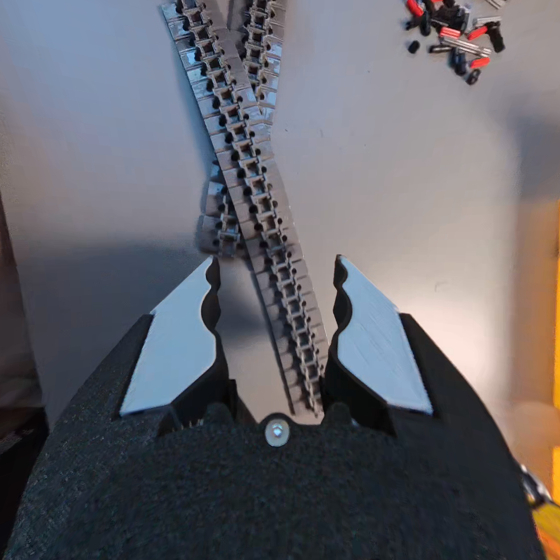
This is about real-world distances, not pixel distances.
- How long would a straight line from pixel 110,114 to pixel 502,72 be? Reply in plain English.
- It's about 318mm.
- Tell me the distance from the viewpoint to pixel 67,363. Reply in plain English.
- Estimated at 149mm.
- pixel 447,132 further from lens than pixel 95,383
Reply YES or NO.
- YES
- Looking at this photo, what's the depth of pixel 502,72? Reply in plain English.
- Somewhere near 204mm.
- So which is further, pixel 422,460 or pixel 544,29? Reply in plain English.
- I think pixel 544,29.
